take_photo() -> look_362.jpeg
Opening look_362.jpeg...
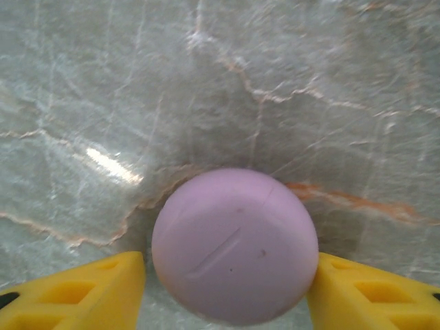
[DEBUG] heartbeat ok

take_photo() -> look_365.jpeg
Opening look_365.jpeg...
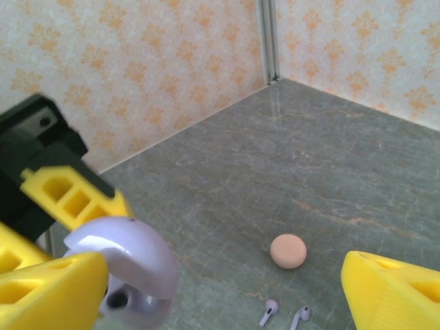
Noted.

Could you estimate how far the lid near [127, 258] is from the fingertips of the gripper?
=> 1.3 in
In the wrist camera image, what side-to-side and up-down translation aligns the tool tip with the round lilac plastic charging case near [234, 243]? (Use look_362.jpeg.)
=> 0.1 in right, 0.8 in up
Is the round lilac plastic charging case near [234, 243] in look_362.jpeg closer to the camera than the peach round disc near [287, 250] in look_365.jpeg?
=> Yes
